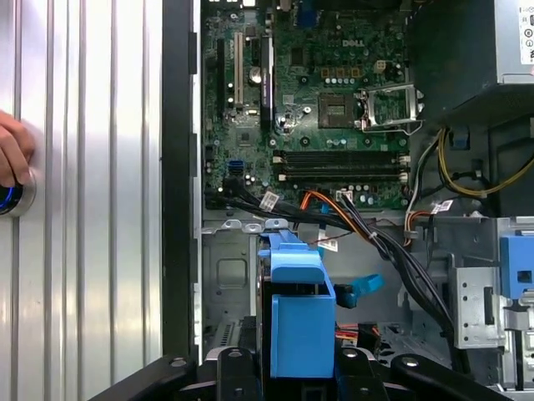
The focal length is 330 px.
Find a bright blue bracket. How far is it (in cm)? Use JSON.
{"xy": [303, 325], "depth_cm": 10.7}
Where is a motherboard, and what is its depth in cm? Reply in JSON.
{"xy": [306, 109], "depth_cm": 39.5}
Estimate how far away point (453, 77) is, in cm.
31.6
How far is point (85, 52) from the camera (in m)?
0.415
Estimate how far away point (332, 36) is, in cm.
40.1
